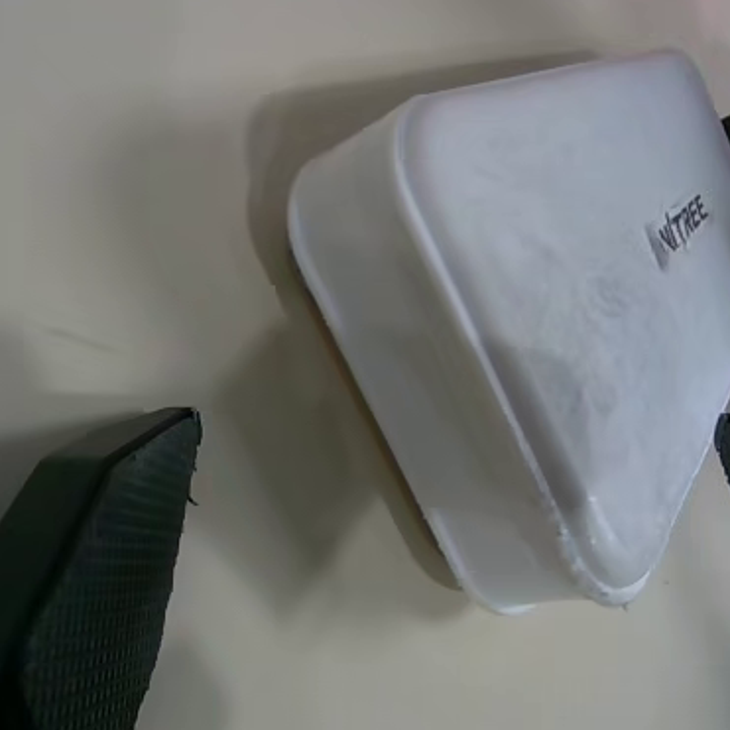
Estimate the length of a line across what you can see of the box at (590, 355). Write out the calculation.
True size ≈ 7.7 cm
Opposite edges: (457, 89), (674, 522)
Size in pixels = √((674 - 457)² + (522 - 89)²) = 484 px
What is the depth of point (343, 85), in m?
0.15
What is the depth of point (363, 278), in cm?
11.4
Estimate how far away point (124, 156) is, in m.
0.11
